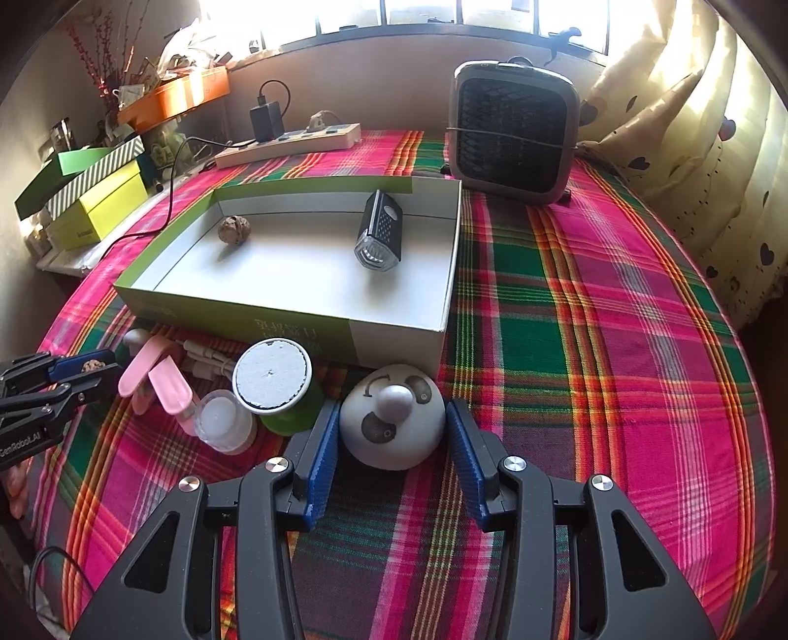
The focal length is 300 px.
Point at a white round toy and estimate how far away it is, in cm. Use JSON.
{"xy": [393, 419], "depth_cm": 10.4}
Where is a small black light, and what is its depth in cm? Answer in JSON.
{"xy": [379, 239], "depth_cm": 17.1}
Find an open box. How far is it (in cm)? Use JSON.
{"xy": [394, 330], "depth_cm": 11.9}
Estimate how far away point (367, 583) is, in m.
0.08
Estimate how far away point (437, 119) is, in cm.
46.1
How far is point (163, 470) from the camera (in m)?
0.11
